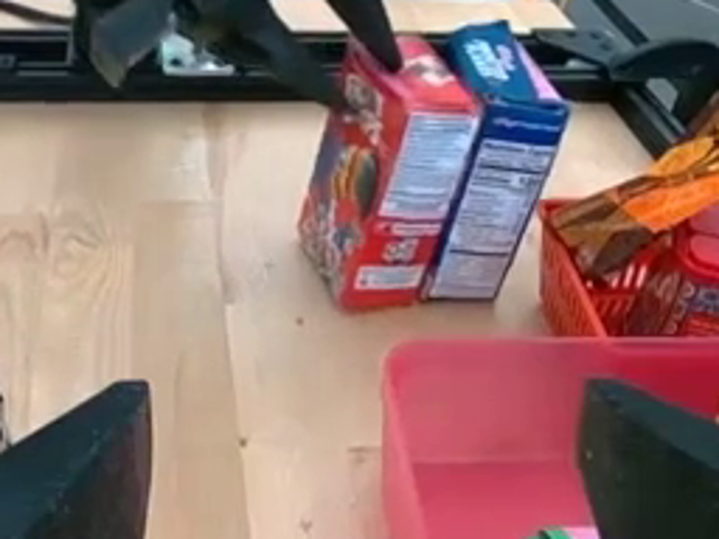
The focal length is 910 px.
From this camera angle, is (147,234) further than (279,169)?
No

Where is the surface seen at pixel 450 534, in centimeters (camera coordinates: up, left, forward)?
(-10.8, -3.6, 37.6)

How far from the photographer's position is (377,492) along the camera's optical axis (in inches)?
15.38

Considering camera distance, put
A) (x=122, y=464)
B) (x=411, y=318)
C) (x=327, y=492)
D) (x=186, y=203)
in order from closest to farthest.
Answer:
(x=122, y=464) → (x=327, y=492) → (x=411, y=318) → (x=186, y=203)

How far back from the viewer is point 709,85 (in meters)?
0.698

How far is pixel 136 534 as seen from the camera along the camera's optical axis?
3.79 inches

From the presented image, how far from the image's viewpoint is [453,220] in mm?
450

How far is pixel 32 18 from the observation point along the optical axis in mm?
679

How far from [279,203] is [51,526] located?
480mm

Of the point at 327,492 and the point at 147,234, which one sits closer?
the point at 327,492

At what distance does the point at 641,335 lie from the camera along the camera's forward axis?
1.404ft

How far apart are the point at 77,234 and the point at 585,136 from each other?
357 mm

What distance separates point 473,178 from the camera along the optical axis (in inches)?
17.07

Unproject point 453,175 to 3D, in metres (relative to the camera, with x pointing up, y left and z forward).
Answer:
(0.044, -0.043, 0.433)

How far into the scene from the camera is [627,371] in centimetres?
38.9

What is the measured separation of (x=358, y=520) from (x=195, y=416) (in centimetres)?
8.9

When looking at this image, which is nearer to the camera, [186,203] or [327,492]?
[327,492]

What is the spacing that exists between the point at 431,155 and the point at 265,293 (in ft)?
0.397

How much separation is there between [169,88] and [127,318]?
22.9 centimetres

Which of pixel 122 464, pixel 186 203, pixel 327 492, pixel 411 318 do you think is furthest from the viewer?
pixel 186 203

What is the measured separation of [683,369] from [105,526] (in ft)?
1.140

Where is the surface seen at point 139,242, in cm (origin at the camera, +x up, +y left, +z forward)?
(1.5, 12.5, 50.2)

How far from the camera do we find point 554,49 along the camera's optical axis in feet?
2.337
